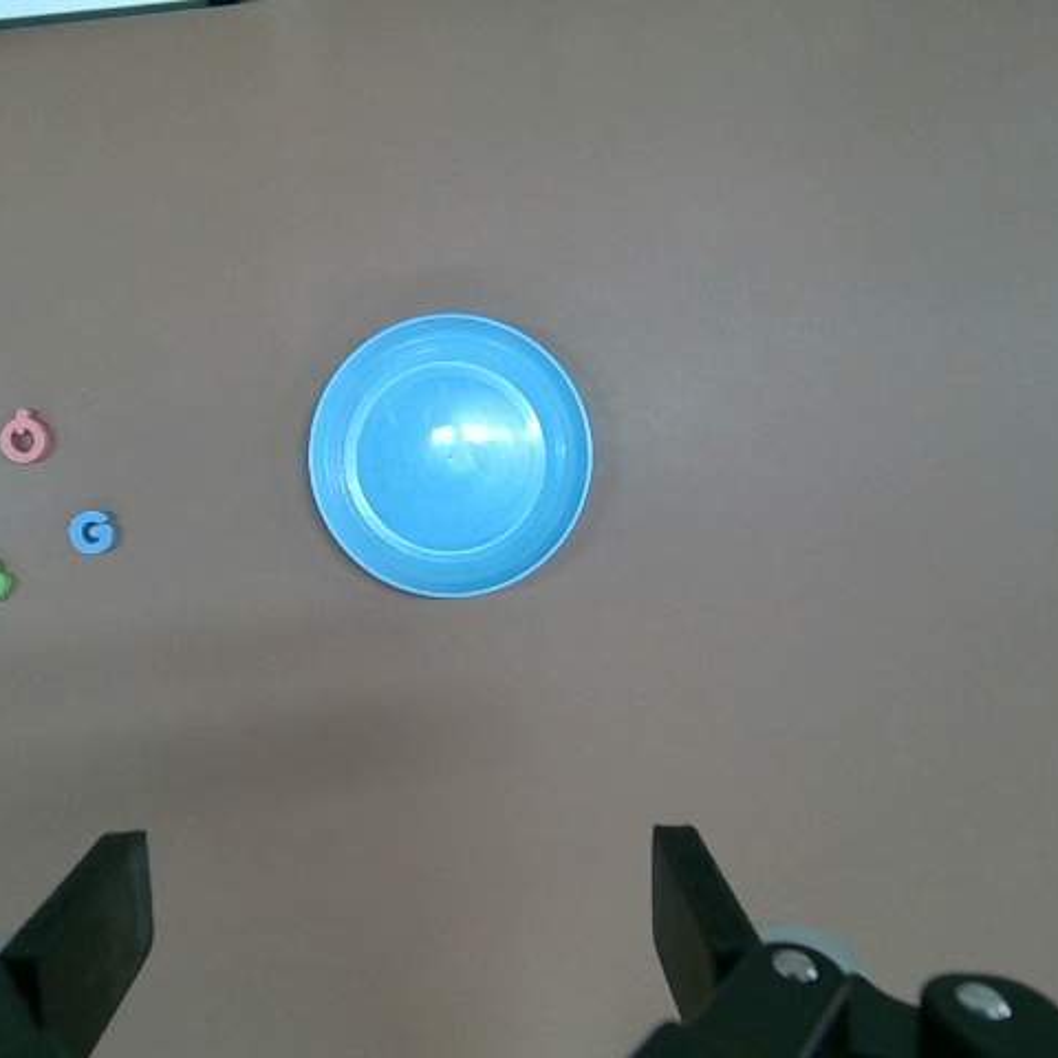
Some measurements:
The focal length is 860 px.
Please check if the blue plate's width goes beyond 10 cm. Return JSON.
=> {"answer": true}
Range to the blue plate? (Unit: cm) Return JSON.
=> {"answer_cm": 61.3}
